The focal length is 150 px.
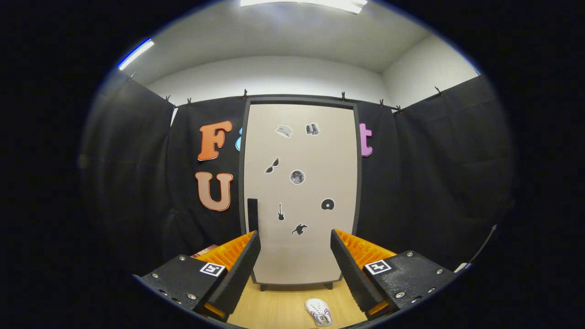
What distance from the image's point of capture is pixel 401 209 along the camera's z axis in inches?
36.39

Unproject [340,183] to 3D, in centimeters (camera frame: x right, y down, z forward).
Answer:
(12.6, 4.4, 41.7)

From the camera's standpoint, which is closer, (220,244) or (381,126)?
(220,244)

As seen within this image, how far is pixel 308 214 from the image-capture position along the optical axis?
16.04 inches

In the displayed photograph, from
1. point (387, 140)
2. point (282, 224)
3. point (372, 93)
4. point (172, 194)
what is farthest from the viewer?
point (372, 93)

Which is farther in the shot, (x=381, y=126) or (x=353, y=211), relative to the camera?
(x=381, y=126)

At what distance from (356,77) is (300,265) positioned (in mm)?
2291

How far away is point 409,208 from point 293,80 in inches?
73.25

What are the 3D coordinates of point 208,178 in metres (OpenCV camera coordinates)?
(-0.568, 0.061, 0.840)

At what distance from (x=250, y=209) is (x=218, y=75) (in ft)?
6.13

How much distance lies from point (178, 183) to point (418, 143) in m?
1.73

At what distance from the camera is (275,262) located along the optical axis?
0.40 metres

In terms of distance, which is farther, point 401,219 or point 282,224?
point 401,219

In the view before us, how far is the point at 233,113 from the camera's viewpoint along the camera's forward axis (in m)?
0.92

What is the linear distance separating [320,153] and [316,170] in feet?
0.18

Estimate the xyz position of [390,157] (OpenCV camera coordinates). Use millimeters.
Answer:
(729, -113, 997)

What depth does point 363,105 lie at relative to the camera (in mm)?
1036

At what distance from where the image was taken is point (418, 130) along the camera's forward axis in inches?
30.57

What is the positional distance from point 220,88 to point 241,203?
1.59m

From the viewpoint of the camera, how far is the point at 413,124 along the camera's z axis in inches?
32.08

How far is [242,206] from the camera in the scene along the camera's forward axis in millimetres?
393

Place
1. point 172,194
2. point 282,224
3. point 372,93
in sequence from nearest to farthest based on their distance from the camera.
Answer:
point 282,224, point 172,194, point 372,93

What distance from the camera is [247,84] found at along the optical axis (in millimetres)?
1352
